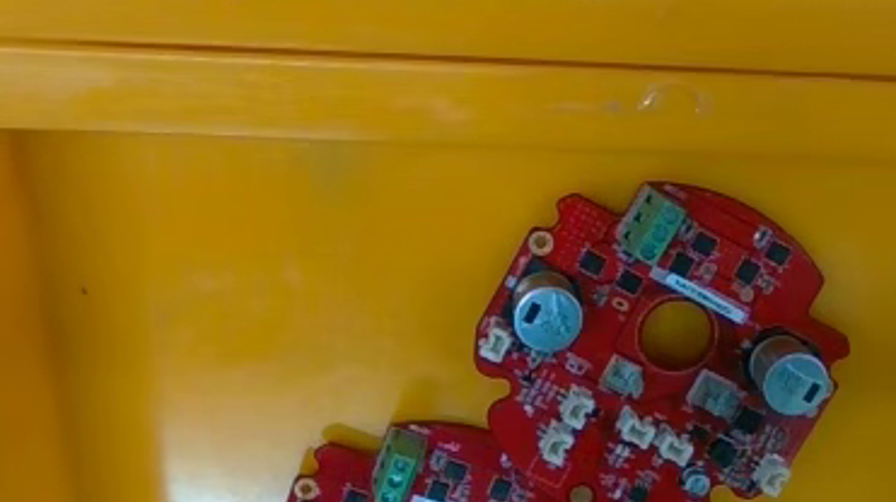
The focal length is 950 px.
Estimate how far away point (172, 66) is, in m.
0.160
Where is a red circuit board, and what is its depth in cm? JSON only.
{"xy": [602, 425], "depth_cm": 24.4}
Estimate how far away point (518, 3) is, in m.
0.158
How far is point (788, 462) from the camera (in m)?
0.251
